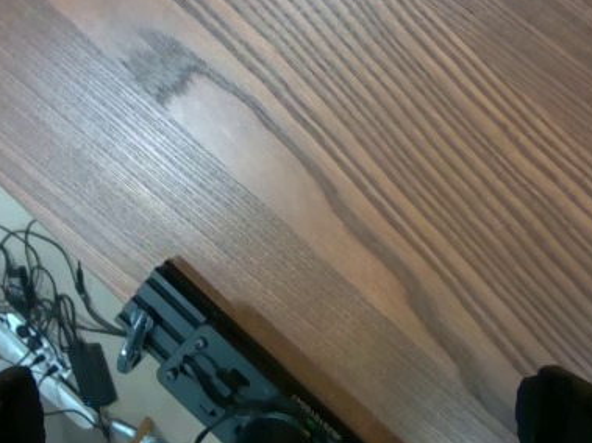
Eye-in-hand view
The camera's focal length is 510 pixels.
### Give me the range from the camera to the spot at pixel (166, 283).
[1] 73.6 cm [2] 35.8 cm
2

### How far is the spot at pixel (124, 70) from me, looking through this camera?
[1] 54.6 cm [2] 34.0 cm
2

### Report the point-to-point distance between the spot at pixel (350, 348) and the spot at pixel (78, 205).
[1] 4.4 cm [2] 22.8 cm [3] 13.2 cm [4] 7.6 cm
2

